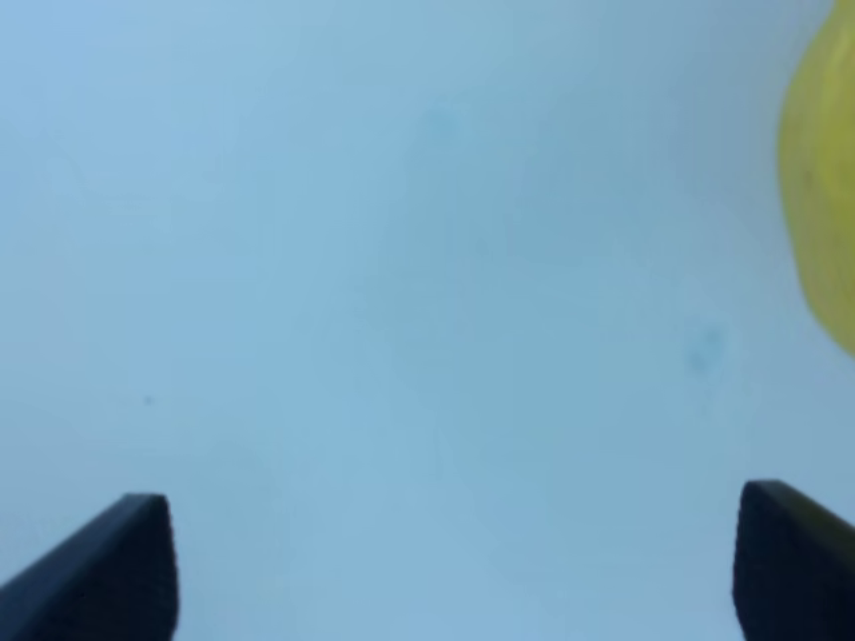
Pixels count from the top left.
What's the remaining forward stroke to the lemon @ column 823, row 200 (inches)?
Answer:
4.0
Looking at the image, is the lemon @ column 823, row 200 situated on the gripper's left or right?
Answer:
right
